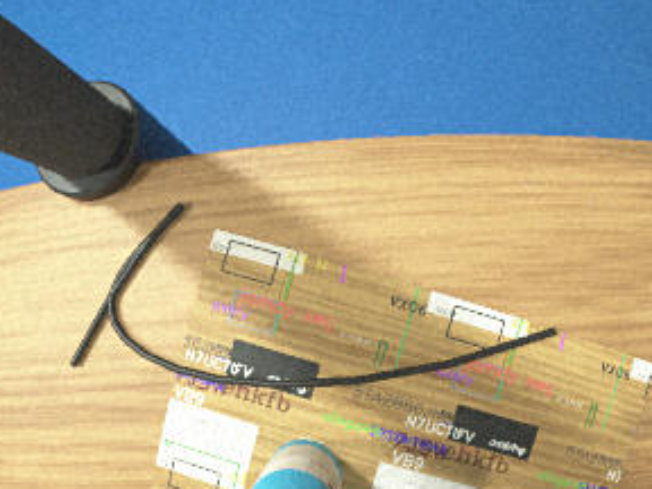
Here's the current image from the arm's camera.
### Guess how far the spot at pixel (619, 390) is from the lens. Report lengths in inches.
13.5

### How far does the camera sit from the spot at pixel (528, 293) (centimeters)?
35.9

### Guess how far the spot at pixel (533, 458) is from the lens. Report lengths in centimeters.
34.2

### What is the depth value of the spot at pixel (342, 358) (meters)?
0.360

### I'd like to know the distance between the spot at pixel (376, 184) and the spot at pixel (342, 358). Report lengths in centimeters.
12.1

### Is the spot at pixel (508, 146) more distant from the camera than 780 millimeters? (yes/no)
no

